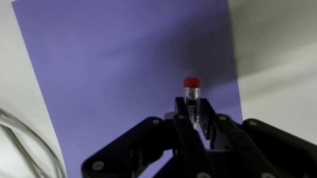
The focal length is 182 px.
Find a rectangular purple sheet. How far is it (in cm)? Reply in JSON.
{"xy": [118, 74], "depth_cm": 24.1}
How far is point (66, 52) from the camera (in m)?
0.238
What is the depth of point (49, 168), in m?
0.278
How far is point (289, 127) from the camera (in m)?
0.243
